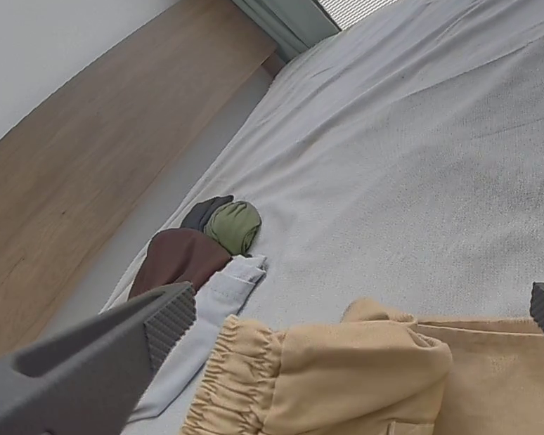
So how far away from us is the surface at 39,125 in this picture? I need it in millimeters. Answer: 941 millimeters
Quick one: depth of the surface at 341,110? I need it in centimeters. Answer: 64.5 centimeters
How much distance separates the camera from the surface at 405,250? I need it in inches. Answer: 13.2 inches
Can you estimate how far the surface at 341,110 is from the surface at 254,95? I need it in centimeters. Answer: 77.0 centimeters
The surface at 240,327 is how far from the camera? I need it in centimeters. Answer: 16.1 centimeters
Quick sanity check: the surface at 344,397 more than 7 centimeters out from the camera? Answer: yes
